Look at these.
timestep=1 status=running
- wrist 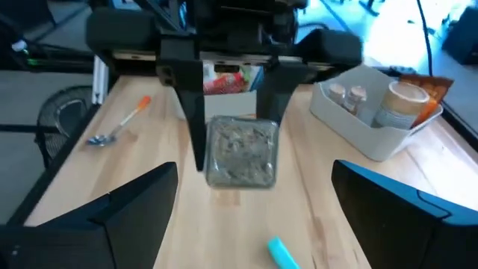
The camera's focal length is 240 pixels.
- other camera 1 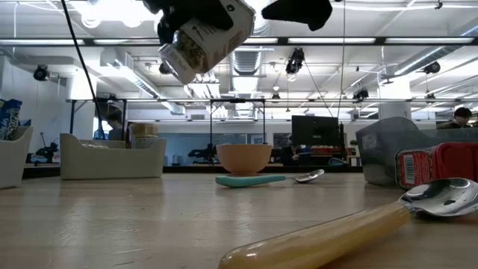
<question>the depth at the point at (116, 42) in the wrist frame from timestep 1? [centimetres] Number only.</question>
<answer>14.1</answer>
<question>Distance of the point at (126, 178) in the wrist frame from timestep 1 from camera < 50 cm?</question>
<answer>yes</answer>
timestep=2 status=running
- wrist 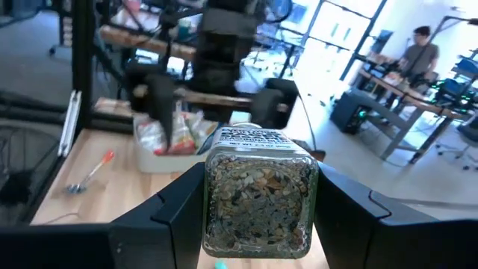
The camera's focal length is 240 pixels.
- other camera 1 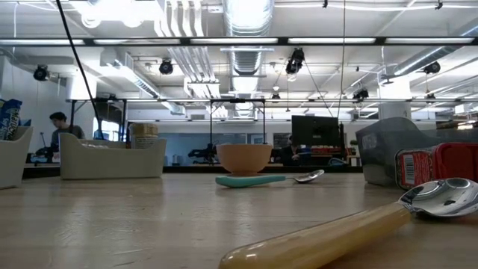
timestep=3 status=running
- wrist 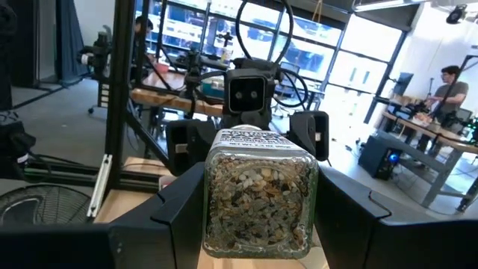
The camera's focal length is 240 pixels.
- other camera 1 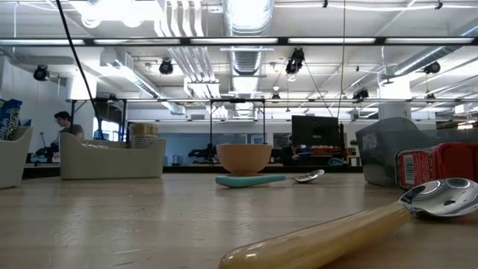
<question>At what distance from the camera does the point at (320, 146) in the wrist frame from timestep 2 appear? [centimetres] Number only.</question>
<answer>292.9</answer>
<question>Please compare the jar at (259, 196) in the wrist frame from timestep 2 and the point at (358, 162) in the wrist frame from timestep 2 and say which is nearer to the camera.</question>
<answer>jar at (259, 196) in the wrist frame from timestep 2</answer>
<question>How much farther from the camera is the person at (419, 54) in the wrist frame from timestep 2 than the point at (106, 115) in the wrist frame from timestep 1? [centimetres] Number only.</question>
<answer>286.9</answer>
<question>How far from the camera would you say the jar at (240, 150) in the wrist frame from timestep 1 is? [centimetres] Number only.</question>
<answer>14.2</answer>
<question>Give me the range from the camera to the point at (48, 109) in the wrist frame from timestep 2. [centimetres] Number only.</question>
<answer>63.8</answer>
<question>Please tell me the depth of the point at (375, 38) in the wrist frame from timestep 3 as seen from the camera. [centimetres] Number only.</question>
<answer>457.7</answer>
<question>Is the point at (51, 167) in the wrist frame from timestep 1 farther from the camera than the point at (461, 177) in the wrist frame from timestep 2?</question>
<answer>no</answer>
